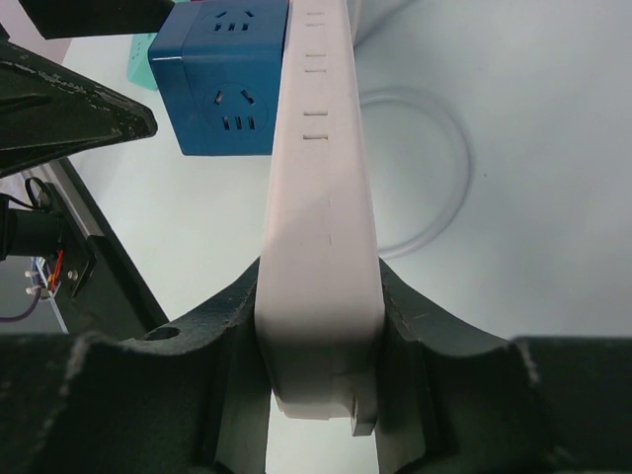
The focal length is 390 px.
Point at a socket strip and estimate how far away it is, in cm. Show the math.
Pixel: (316, 178)
Edges: (267, 218), (373, 218)
Apparent span = 373 - 267 = 106 px
Actual span ≈ 3.0 cm
Depth = focal length * actual span / apparent span = 390 * 3.0 / 106 = 11.0 cm
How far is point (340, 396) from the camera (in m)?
0.109
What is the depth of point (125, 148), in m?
0.507
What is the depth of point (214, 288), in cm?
38.1
